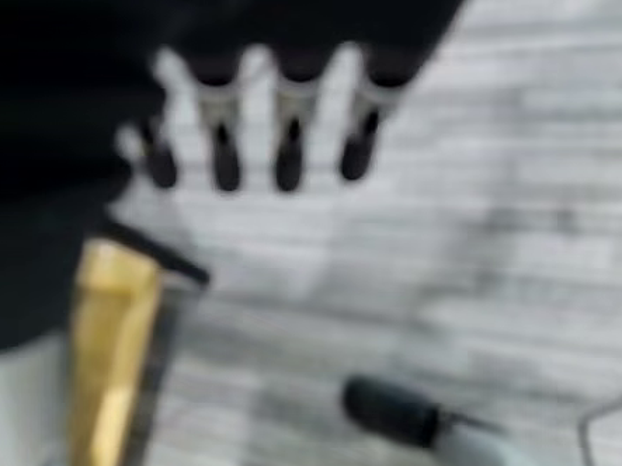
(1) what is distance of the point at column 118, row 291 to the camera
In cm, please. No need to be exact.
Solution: 60 cm
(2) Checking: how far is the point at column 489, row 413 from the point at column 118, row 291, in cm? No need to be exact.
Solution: 51 cm
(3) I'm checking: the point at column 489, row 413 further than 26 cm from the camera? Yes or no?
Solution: yes
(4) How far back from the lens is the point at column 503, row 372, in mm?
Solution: 571 mm
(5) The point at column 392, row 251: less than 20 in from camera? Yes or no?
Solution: no
